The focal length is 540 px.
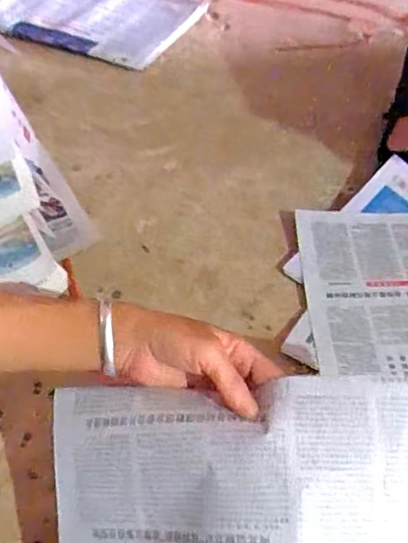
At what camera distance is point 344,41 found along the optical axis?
113.6 centimetres

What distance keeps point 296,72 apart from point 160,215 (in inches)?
18.80

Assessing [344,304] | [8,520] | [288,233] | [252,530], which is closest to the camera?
[252,530]

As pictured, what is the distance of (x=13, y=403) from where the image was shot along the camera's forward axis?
1.925ft

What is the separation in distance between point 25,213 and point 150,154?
0.329m

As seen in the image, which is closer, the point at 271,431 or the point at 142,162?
the point at 271,431

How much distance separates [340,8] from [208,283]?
0.897 m

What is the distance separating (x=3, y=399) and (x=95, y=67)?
0.721 metres

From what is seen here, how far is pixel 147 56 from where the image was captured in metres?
1.066

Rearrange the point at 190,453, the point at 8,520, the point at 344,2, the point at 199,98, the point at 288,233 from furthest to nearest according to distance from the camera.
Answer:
the point at 344,2, the point at 199,98, the point at 288,233, the point at 8,520, the point at 190,453

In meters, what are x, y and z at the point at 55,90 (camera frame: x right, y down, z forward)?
(-0.265, -0.322, 0.997)

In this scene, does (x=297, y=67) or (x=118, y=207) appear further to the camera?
(x=297, y=67)

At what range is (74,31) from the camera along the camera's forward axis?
3.702 ft

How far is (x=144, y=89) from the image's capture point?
102.0 cm

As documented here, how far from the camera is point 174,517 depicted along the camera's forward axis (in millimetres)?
368

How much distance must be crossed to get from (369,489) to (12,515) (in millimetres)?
344

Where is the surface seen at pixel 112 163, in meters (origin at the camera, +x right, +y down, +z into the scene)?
(-0.145, -0.171, 0.877)

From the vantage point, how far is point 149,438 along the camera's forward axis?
1.281 feet

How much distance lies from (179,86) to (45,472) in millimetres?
757

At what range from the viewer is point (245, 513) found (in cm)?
34.3

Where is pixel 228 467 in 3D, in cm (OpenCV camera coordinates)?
(1.7, 13.5, 36.0)

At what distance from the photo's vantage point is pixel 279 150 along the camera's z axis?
2.962 feet

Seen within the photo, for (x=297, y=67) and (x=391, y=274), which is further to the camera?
(x=297, y=67)
